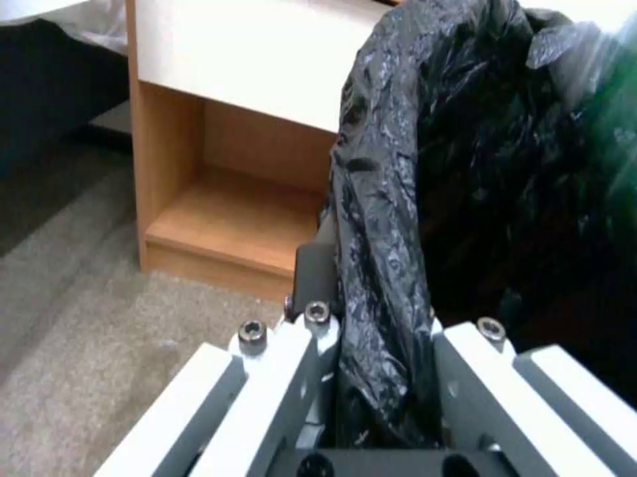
The bag seen at <398, 198> is at a depth of 10.2 centimetres.
Looking at the spot at <50, 458> and the spot at <449, 122>, what sits nearer the lens is the spot at <449, 122>.
In this photo, of the spot at <515, 207> and the spot at <215, 257>, the one closer to the camera is the spot at <515, 207>.
Of the two, the spot at <6, 228> and the spot at <352, 53>, the one nearest the camera is the spot at <352, 53>.
From the lens, the spot at <180, 130> is about 68.0 centimetres away.
The vector from the spot at <6, 228> to the bag seen at <398, 198> has a length of 82.4 centimetres.
The distance separating the spot at <215, 257> and the spot at <180, 130> is roughly 22.9 centimetres.
